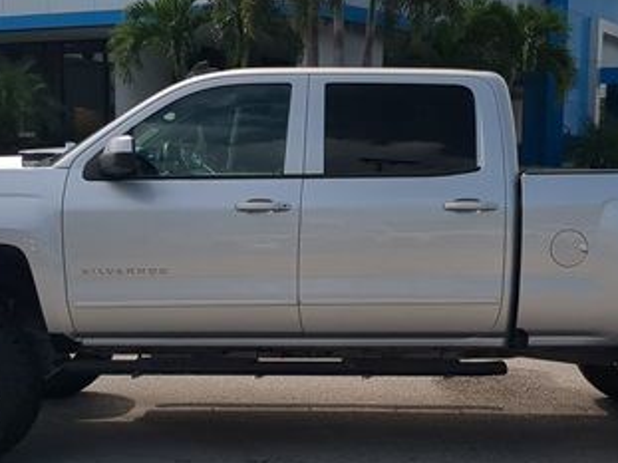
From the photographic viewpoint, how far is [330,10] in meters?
22.8

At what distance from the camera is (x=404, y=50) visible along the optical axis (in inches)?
978

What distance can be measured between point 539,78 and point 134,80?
11.8 metres

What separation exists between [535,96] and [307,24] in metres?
14.3

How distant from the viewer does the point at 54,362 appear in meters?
6.39

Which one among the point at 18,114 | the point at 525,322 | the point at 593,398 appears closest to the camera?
the point at 525,322

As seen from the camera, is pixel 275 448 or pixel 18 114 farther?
pixel 18 114

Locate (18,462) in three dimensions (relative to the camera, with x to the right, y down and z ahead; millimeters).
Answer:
(-1633, 1301, 6490)

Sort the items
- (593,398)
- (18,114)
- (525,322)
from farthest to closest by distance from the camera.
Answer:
(18,114), (593,398), (525,322)

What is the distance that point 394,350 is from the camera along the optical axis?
620 centimetres

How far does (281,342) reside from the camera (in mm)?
6268

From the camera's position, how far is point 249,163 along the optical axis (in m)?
6.27

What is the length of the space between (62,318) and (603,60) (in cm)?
3527

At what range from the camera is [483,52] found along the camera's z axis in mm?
26951

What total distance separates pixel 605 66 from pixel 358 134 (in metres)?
34.5

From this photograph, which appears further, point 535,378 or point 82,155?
point 535,378

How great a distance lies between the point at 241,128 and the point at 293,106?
31 cm

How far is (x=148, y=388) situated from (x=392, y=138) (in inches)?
127

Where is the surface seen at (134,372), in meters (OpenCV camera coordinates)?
(-0.95, 0.77, 6.26)

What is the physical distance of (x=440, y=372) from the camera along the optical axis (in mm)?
6105

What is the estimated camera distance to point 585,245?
6.00 metres

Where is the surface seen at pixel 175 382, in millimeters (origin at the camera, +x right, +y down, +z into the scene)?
(-1009, 1148, 8710)

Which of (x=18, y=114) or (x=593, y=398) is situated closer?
(x=593, y=398)
